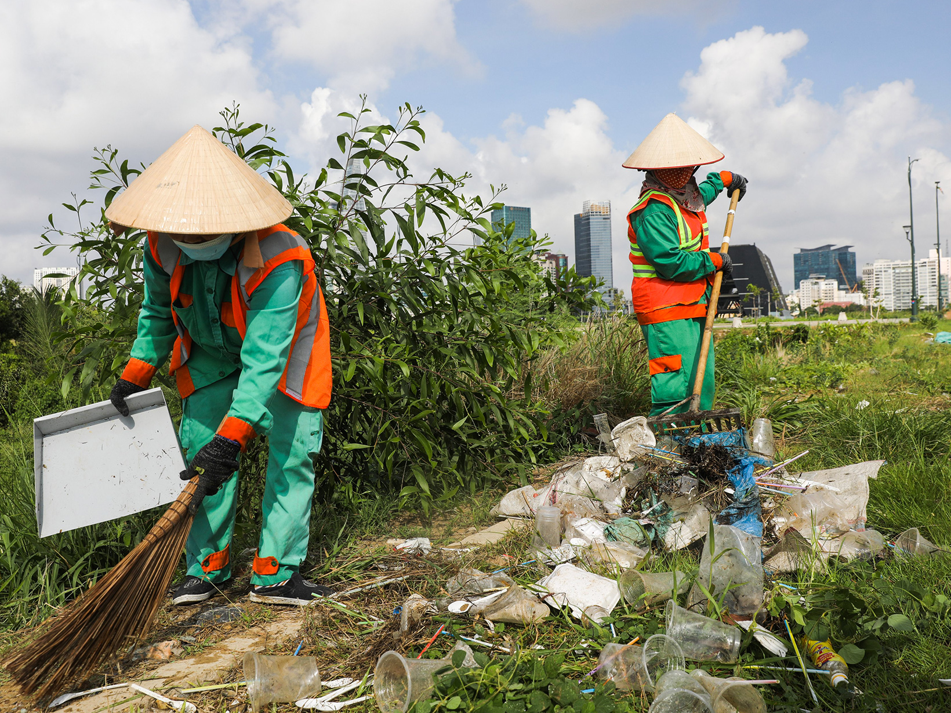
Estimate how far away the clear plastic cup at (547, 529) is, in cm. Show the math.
Edge pixels: (550, 505), (545, 548)
Real span: about 18.9 cm
Span in the image = sqrt((550 - 545)^2 + (548 - 505)^2) = 43 px
Focal length: about 670 px
Distance from the camera = focal length * real span / span in the image = 670 * 18.9 / 43 = 294.5 cm
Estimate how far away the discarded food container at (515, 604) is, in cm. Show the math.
Edge pixels: (483, 609), (549, 614)
Real span: about 22.3 cm
Span in the image = sqrt((549 - 483)^2 + (614 - 609)^2) = 66 px
Distance from the camera = focal length * real span / span in the image = 670 * 22.3 / 66 = 226.4 cm
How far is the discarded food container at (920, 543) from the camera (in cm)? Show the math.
Edge pixels: (896, 549), (940, 549)
Real span: about 16.2 cm
Span in the image = 940 - 896 = 44 px
Distance from the camera = focal length * real span / span in the image = 670 * 16.2 / 44 = 246.7 cm
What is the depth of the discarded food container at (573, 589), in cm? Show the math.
Edge pixels: (537, 581), (612, 610)
Real span: about 27.9 cm
Span in the image = sqrt((612 - 537)^2 + (610 - 581)^2) = 80 px
Distance from the camera = focal length * real span / span in the image = 670 * 27.9 / 80 = 233.7 cm
